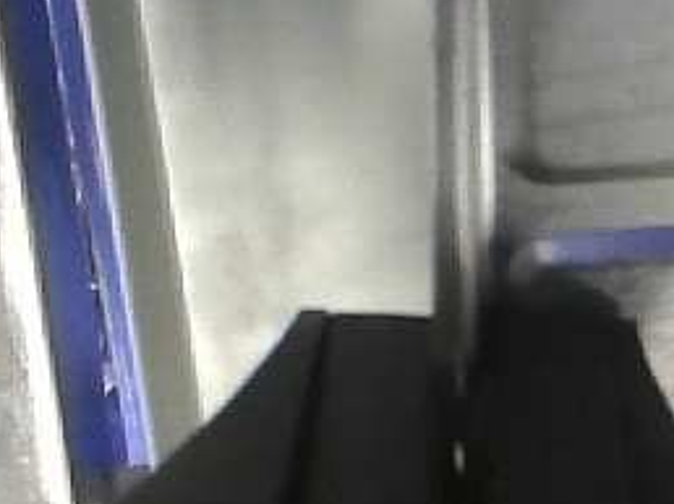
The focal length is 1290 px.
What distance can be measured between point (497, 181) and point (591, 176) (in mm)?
10

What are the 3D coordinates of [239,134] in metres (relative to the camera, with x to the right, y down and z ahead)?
(-0.021, -0.025, 0.273)

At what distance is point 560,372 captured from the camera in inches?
4.06

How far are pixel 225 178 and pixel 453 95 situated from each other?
144mm

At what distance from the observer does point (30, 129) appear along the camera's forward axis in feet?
0.89

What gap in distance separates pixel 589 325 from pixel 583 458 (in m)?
0.03

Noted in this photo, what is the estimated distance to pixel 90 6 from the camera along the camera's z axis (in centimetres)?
27.7

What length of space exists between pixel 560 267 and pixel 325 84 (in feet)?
0.47

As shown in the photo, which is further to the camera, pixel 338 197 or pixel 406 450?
pixel 338 197

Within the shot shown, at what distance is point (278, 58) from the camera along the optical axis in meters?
0.27

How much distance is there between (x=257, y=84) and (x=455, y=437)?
0.18 meters

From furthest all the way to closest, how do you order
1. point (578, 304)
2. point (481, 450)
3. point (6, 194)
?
point (6, 194), point (578, 304), point (481, 450)

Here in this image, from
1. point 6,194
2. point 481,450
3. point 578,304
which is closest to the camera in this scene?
point 481,450

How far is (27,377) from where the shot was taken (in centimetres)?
26.7

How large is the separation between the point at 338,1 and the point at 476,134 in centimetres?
14.2

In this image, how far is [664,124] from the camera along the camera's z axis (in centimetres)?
13.5

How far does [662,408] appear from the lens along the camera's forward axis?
0.10 meters

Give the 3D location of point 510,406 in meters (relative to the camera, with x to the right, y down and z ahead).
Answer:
(0.013, 0.012, 0.098)

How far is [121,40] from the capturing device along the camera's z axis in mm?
277

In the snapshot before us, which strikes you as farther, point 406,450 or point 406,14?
point 406,14

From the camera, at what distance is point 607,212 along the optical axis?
13.7cm

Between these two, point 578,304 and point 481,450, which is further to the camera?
point 578,304

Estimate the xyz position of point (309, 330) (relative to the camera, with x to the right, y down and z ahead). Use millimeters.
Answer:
(-2, 7, 113)
